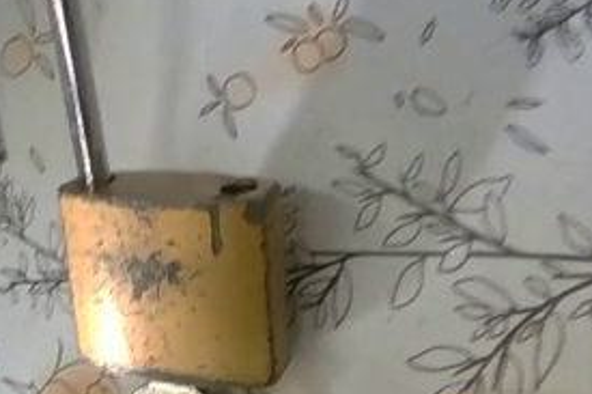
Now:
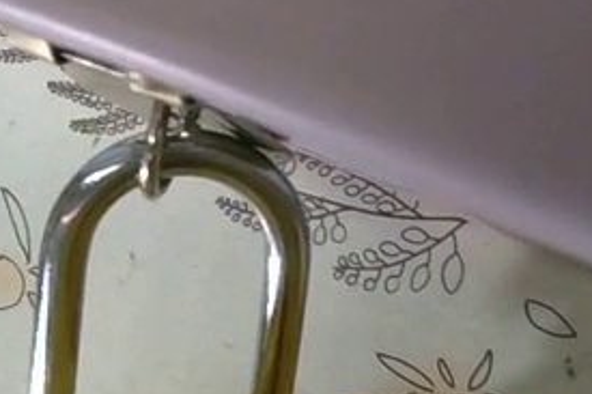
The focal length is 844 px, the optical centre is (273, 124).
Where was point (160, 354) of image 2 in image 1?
[121, 70]
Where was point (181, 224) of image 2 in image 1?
out of view
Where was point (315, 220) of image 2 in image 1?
out of view
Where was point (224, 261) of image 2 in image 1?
out of view
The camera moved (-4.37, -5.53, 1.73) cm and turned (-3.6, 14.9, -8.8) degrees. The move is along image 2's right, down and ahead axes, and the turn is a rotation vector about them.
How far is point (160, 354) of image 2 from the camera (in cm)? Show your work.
Same point in image 1: (121, 70)
Lens distortion: small
Corrected for the turn = (121, 70) rotated by (3.6, -14.9, 8.8) degrees = (-108, -33)
Disparity in y = -33 - 354 = -387 px
Pixels from centre = -33 - 124 = -157 px
Depth = (focal length * move down - pixels from centre * move ahead) / disparity = (844 * (-5.53) - (-157) * 1.73) / (-387) = (-4667.32 - (-271.61)) / (-387) = -4395.71 / (-387) = 11.4 cm
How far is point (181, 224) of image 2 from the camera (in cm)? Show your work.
Same point in image 1: out of view, so can't triangulate
Estimated depth ~ 11.5 cm
